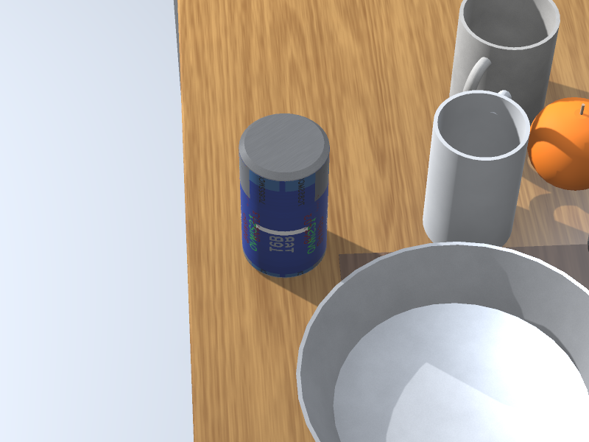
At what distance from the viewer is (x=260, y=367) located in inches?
43.40

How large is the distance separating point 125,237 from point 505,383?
132.2 cm

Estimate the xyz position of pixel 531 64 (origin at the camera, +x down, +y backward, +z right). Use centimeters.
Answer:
(-12.5, -119.4, 19.0)

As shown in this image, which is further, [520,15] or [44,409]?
[44,409]

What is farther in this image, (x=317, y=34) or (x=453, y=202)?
(x=317, y=34)

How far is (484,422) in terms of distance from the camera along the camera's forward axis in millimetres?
1067

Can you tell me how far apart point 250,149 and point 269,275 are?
4.72 inches

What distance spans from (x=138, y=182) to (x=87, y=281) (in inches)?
8.35

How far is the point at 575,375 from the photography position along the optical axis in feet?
3.587

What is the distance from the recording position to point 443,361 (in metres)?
1.101

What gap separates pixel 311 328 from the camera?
42.12 inches

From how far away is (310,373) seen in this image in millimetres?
1057

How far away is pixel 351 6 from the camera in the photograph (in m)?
1.353

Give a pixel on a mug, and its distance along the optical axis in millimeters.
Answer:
(503, 62), 1188 millimeters

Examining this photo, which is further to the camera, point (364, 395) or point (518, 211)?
point (518, 211)

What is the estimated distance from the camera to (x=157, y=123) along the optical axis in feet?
8.190

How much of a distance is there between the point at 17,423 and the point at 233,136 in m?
1.002

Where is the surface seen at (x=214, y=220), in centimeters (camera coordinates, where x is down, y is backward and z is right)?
(0.0, -119.2, -6.4)
